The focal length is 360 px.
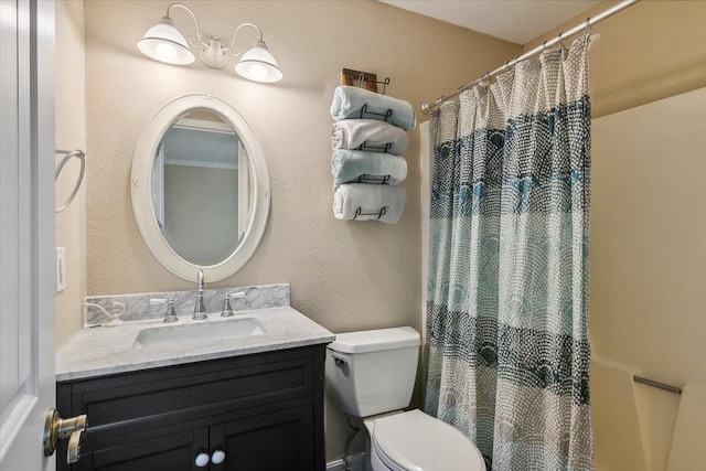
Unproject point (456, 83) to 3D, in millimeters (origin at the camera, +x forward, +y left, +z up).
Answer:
(2217, -637, 940)

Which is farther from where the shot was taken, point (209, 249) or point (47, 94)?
point (209, 249)

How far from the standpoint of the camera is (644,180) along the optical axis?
1712 mm

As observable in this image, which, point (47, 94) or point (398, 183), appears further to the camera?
point (398, 183)

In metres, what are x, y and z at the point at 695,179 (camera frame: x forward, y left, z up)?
(1.54, -1.46, 0.24)

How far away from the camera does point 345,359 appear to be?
163cm

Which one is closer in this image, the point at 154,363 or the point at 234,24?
the point at 154,363

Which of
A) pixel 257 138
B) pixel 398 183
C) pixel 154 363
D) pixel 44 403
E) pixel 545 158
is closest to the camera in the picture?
pixel 44 403

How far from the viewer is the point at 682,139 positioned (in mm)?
1576

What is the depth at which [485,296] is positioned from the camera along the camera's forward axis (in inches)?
66.1

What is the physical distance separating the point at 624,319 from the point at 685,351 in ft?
0.86

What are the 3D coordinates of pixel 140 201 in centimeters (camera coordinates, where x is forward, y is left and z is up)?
(148, 87, 14)

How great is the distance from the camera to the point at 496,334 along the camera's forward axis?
1646 millimetres

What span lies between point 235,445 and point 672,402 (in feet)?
6.01

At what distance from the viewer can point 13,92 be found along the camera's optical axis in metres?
0.48

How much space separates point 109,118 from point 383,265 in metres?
1.42

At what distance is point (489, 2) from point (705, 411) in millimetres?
2157

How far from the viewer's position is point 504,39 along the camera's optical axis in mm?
2354

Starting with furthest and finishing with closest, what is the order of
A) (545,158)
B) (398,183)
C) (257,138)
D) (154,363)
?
(398,183), (257,138), (545,158), (154,363)

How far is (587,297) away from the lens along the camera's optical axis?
127 centimetres

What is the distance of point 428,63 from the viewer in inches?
83.7

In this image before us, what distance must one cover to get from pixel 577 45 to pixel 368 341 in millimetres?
1449

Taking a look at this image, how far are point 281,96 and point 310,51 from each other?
294mm
